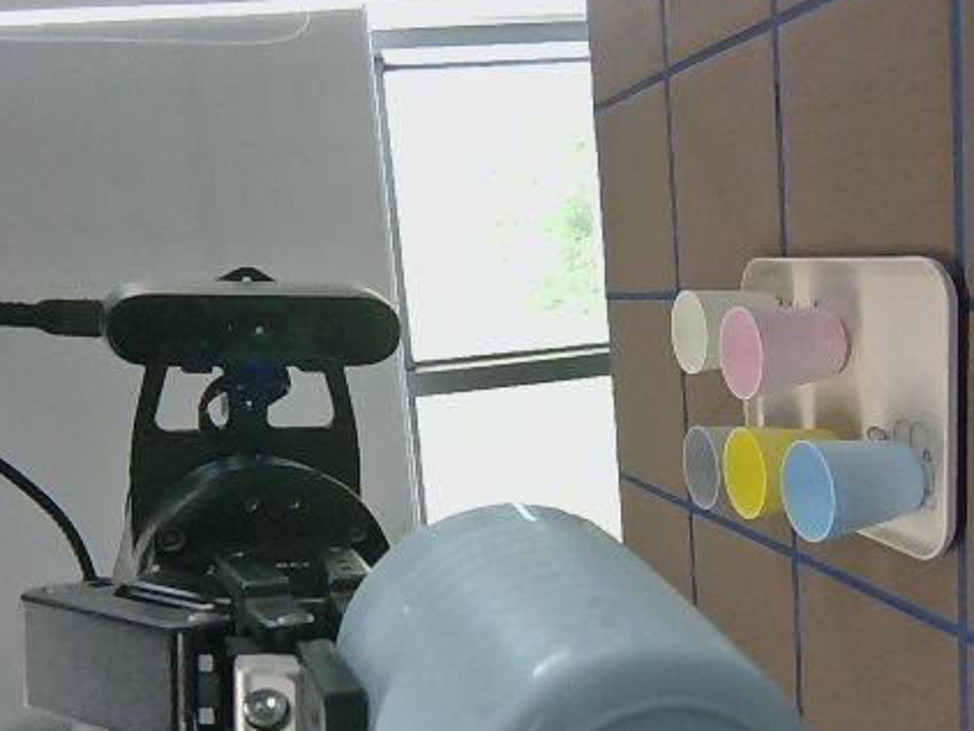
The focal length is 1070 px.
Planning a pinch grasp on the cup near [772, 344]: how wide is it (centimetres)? ~6.4 cm
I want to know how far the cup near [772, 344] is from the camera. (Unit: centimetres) ~84.8 cm
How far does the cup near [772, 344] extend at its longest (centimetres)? ~10.0 cm
